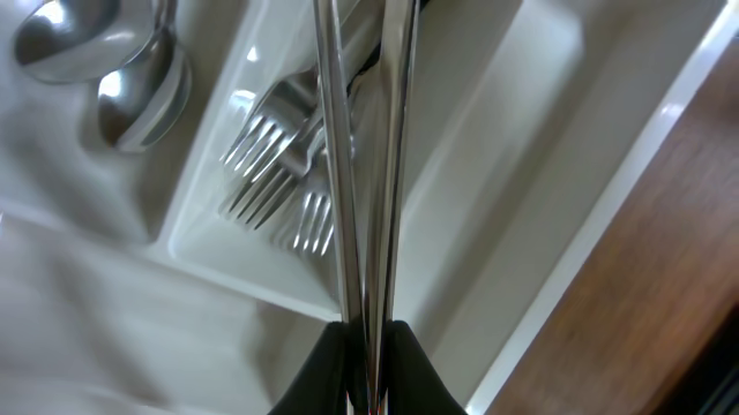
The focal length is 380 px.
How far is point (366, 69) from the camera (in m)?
0.210
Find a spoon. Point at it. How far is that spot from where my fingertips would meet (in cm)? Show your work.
Where the fingertips would meet: pixel (367, 340), depth ≈ 9.5 cm
Spoon: pixel (142, 90), depth ≈ 18.3 cm
Ahead = object depth - fingertip depth = 18.3 - 9.5 = 8.8 cm
Right of the fingertips ≈ -11.1 cm
Down from the fingertips ≈ -9.2 cm
Distance = √(ahead² + right² + down²) = √(8.8² + (-11.1)² + (-9.2)²) = 16.9 cm
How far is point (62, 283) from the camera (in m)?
0.223
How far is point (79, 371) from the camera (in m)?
0.242
